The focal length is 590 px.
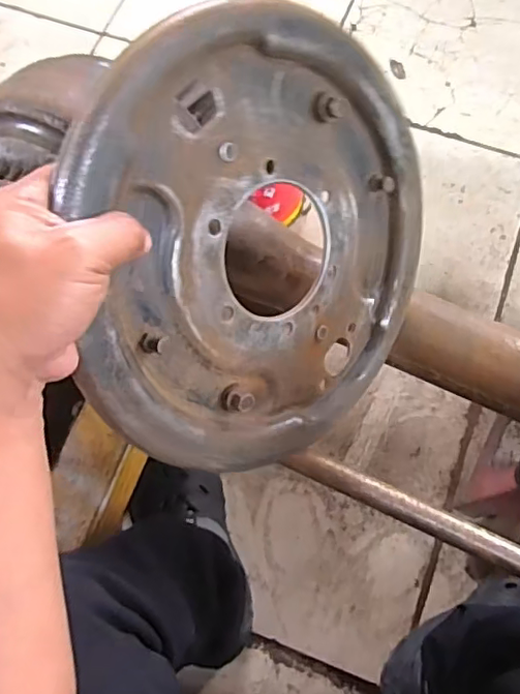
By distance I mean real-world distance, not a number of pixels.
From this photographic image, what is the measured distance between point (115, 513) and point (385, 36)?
2.867 feet

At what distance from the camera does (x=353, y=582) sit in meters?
0.745

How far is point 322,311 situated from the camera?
0.445m

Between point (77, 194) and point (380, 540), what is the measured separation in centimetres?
61.9

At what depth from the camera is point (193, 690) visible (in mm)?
722

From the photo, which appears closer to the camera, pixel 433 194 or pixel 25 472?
pixel 25 472

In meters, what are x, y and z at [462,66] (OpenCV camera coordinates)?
(0.347, -0.480, 0.967)

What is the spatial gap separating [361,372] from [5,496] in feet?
0.949

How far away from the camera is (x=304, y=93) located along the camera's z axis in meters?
0.378

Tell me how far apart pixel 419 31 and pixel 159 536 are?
91.6 cm

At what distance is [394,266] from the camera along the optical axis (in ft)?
1.577

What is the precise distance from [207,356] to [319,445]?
441 millimetres

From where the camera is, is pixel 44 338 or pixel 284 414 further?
pixel 284 414

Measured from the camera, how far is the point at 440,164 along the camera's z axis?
36.33 inches

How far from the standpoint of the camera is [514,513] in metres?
0.734

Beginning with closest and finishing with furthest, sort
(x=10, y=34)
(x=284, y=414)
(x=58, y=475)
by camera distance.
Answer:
(x=284, y=414), (x=58, y=475), (x=10, y=34)

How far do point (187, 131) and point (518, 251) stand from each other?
68.9 cm

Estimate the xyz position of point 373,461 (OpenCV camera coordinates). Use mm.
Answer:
(155, 155, 797)

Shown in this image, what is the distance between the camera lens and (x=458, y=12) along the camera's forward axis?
3.291ft

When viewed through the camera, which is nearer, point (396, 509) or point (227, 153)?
point (227, 153)

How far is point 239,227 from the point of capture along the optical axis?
53.1cm

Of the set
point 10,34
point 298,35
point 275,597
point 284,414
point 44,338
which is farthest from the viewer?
point 10,34

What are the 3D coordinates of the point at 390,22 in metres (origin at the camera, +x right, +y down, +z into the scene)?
(0.230, -0.573, 1.003)
